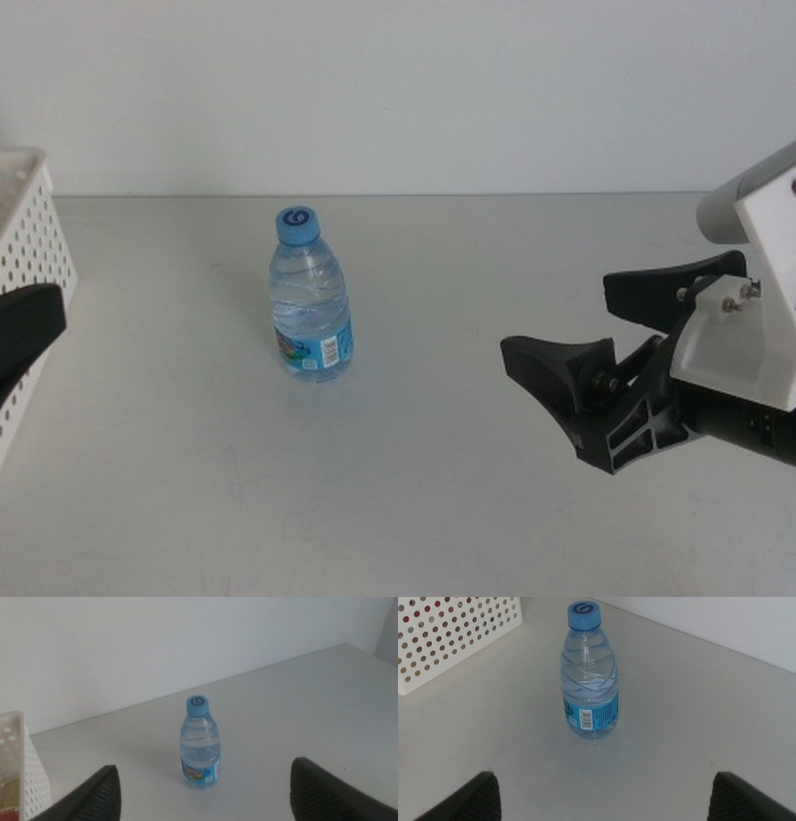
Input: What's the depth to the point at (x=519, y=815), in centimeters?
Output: 36.2 cm
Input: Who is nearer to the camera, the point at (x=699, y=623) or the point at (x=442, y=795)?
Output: the point at (x=442, y=795)
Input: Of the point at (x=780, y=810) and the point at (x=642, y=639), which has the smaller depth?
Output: the point at (x=780, y=810)
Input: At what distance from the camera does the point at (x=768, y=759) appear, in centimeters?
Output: 40.5 cm
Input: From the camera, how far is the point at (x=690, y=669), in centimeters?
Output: 52.8 cm
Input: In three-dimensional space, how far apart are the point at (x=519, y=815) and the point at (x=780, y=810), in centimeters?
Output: 31.1 cm
